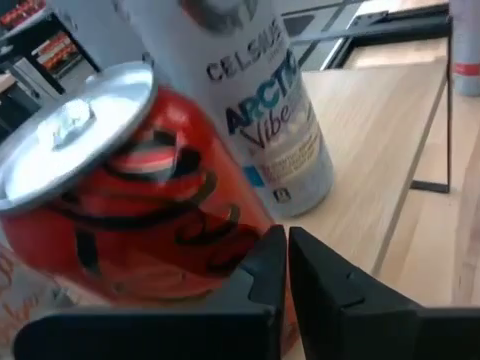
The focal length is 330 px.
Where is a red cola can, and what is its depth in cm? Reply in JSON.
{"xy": [112, 185], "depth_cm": 7.5}
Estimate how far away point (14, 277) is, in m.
0.138
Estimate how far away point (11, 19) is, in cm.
232.4
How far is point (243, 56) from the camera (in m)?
0.123
